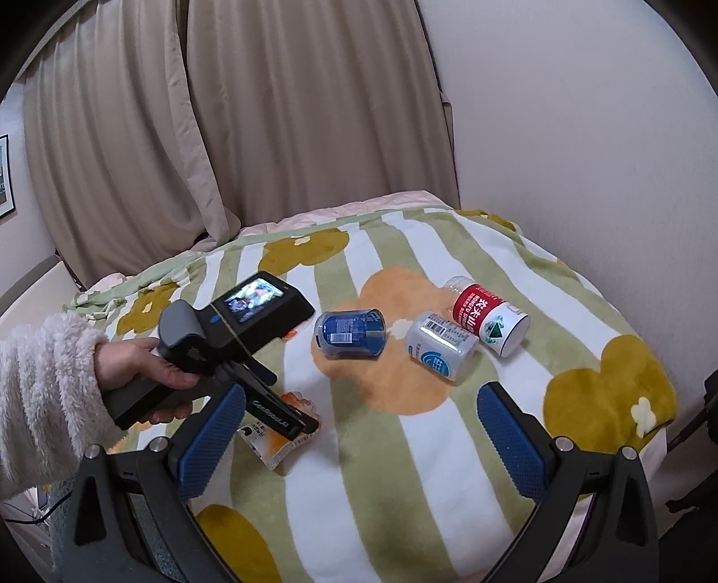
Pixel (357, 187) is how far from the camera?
Pixel (357, 187) sits about 101.2 cm away.
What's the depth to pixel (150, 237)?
84.9 cm or so.
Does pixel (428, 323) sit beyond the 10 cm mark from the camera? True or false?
true
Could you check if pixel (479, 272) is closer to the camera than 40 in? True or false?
true
